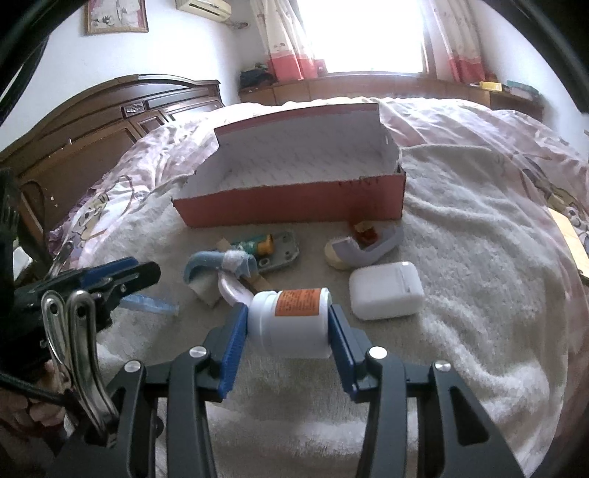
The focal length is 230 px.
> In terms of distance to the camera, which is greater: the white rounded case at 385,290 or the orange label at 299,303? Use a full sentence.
Given the white rounded case at 385,290 and the orange label at 299,303, the farther one from the lens is the white rounded case.
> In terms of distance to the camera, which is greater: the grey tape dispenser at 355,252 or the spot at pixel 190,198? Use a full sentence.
Given the grey tape dispenser at 355,252 and the spot at pixel 190,198, the farther one from the lens is the spot at pixel 190,198.
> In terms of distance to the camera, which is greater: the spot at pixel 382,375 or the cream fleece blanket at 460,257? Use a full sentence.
Given the spot at pixel 382,375 and the cream fleece blanket at 460,257, the farther one from the lens is the cream fleece blanket at 460,257.
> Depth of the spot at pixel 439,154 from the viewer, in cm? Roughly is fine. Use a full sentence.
The spot at pixel 439,154 is at a depth of 28 cm.
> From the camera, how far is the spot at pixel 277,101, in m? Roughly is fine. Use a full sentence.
From where the picture was taken, the spot at pixel 277,101 is about 2.07 m away.
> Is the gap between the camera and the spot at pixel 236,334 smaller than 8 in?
Yes
